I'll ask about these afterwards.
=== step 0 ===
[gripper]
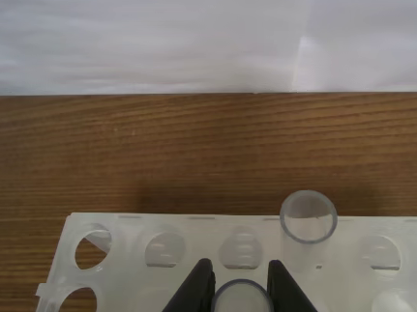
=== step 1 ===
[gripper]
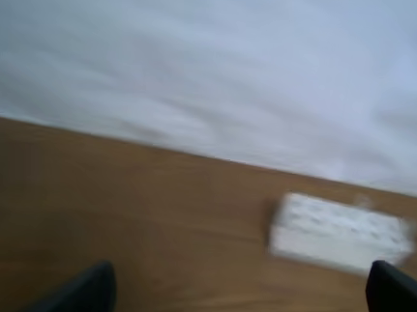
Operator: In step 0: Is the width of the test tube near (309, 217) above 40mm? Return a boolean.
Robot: False
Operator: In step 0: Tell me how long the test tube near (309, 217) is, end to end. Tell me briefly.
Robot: Maybe 35mm.
